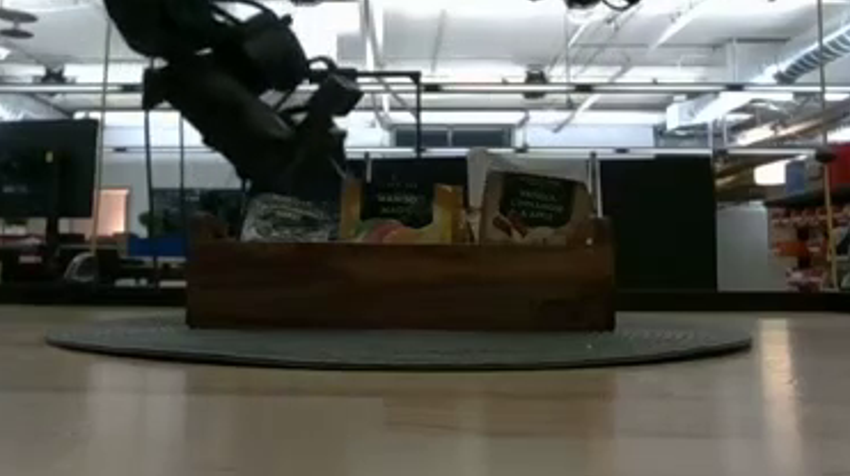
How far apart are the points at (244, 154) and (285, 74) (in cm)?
11.1
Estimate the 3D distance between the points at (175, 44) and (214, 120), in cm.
6.9
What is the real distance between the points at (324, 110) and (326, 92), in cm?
1.4
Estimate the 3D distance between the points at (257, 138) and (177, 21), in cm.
11.2
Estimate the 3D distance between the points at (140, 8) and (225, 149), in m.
0.13
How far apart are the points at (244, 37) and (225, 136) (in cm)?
10.5
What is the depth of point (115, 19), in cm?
62.2
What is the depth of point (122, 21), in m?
0.62
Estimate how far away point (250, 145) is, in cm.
61.0
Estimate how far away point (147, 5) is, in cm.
58.7
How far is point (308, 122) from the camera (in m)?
0.62
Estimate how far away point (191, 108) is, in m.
0.63
